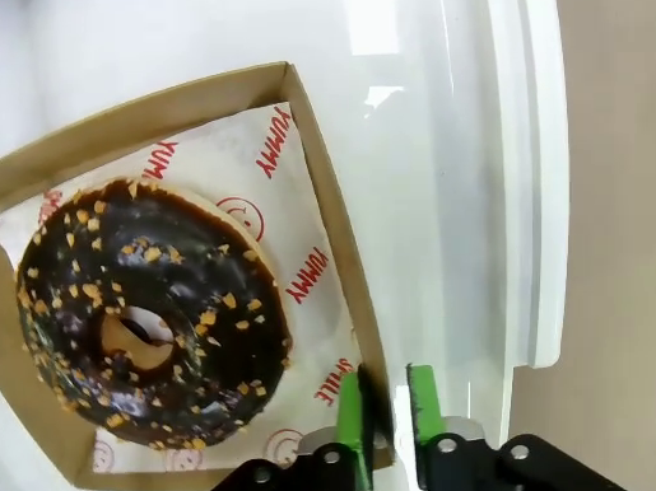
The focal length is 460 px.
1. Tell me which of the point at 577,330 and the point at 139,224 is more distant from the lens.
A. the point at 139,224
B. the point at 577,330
B
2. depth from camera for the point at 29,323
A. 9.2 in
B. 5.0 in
B
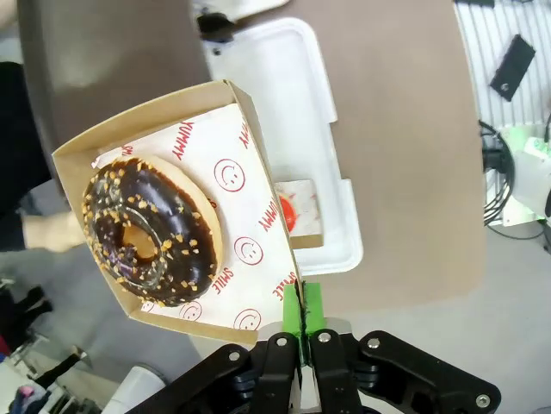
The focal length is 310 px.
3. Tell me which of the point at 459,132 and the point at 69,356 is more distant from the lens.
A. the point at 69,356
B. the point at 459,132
A
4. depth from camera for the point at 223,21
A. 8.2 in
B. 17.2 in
B
